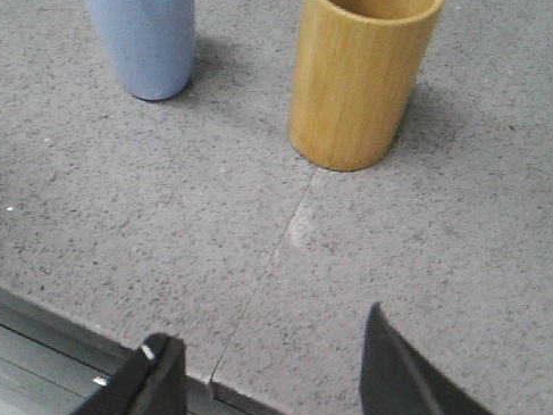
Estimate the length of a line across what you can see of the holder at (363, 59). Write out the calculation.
True size ~ 7.4 cm
Edge pixels: (297, 54), (419, 68)
Apparent size = sqrt((419 - 297)**2 + (68 - 54)**2) = 123 px
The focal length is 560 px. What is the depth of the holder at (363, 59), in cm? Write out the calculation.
Distance from the camera = focal length * true size / apparent size = 560 * 7.4 / 123 = 33.7 cm
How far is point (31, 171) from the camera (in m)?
0.403
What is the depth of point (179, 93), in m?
0.449
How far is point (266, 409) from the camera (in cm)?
32.0
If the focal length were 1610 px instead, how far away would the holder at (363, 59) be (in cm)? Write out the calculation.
Distance from the camera = focal length * true size / apparent size = 1610 * 7.4 / 123 = 96.9 cm
